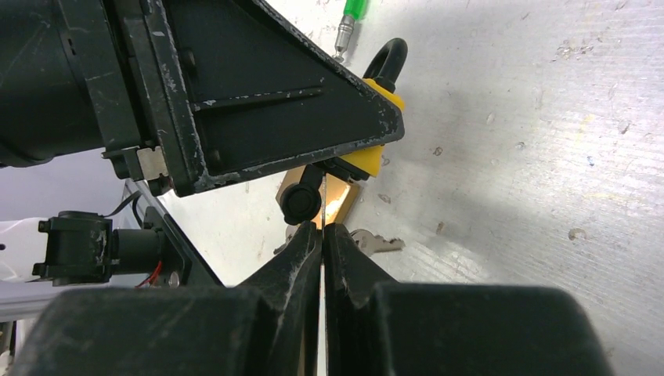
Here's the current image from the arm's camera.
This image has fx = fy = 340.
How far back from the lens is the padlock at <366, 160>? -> Estimated at 13.9 cm.
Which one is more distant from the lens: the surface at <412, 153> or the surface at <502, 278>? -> The surface at <412, 153> is more distant.
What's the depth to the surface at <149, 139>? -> Estimated at 10.2 cm.
